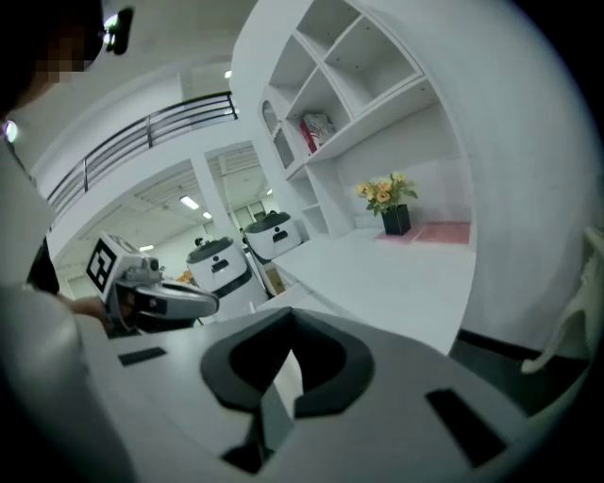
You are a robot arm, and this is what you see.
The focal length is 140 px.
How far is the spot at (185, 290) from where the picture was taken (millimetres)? 166 mm.
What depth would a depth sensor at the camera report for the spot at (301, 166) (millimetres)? 832 mm.
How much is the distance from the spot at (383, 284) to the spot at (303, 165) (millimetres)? 780 mm.
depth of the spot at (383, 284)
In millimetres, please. 368 mm.
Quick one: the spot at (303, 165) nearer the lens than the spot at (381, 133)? No.
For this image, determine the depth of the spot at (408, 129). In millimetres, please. 429 mm.
